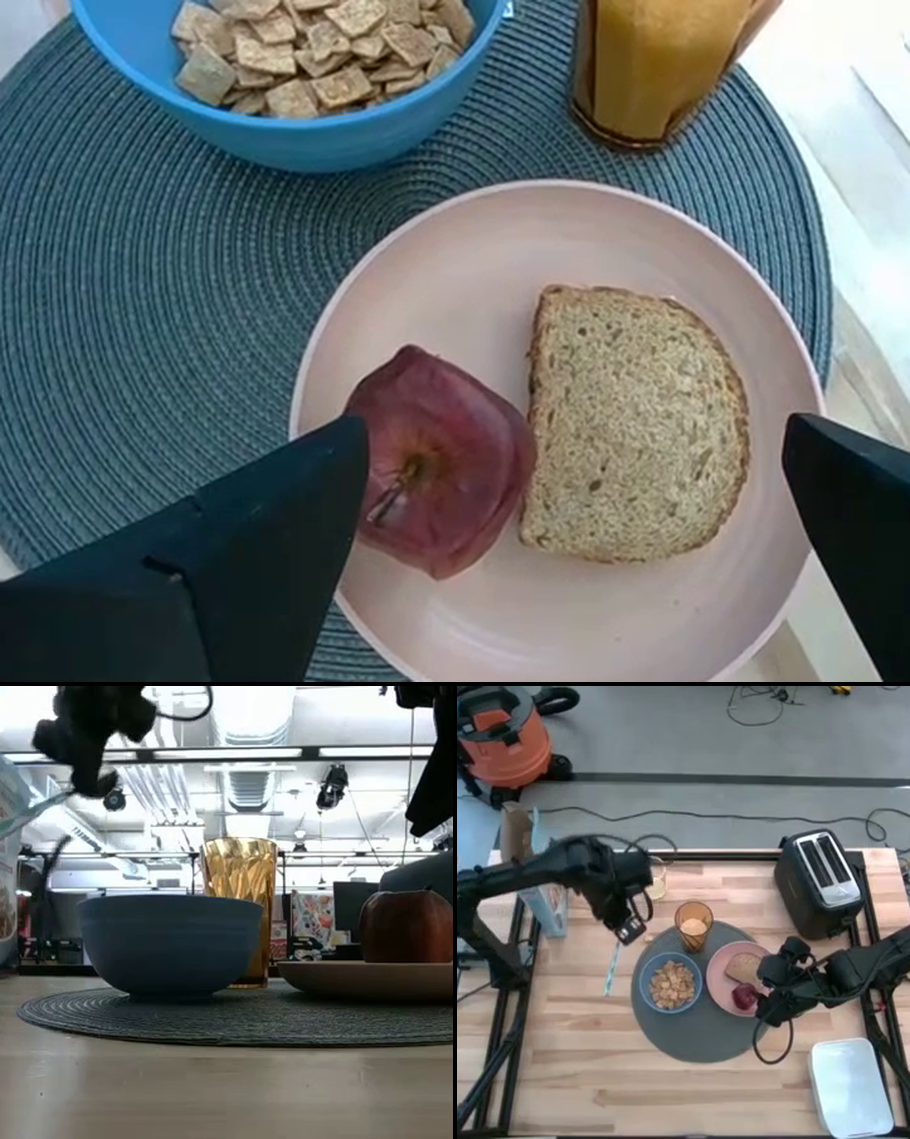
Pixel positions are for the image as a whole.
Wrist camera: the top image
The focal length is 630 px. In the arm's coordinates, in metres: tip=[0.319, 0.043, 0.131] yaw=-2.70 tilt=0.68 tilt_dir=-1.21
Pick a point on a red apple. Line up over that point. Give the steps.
Red apple: at (432, 461)
Going straight down, the gripper lands at: (545, 502)
Gap right in the picture ~ -0.035 m
Gap up in the picture ~ 0.005 m
Picture right, in the arm's axes = (cos(yaw), sin(yaw)) = (cos(-2.70), sin(-2.70)) = (-0.904, -0.427)
Picture up, in the arm's axes = (-sin(yaw), cos(yaw)) = (0.427, -0.904)
Move = gap right * picture right + gap up * picture up = -0.035 * (-0.904, -0.427) + 0.005 * (0.427, -0.904) = (0.034, 0.010) m
New position = tip + move = (0.319, 0.043) + (0.034, 0.010) = (0.353, 0.053) m
Length of the move = sqrt(0.034**2 + 0.010**2) = 0.035 m
Lined up before moving (within 0.02 m)? 0.035 >= 0.02, so no
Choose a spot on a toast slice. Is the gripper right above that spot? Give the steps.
Toast slice: at (632, 423)
Going straight down, the gripper lands at: (545, 502)
Gap right in the picture ~ 0.032 m
Gap up in the picture ~ 0.028 m
Picture right, in the arm's axes = (cos(yaw), sin(yaw)) = (cos(-2.70), sin(-2.70)) = (-0.904, -0.427)
Picture up, in the arm's axes = (-sin(yaw), cos(yaw)) = (0.427, -0.904)
Move = gap right * picture right + gap up * picture up = 0.032 * (-0.904, -0.427) + 0.028 * (0.427, -0.904) = (-0.017, -0.039) m
New position = tip + move = (0.319, 0.043) + (-0.017, -0.039) = (0.302, 0.004) m
Length of the move = sqrt((-0.017)**2 + (-0.039)**2) = 0.043 m
Lined up (within 0.02 m)? 0.043 >= 0.02, so no
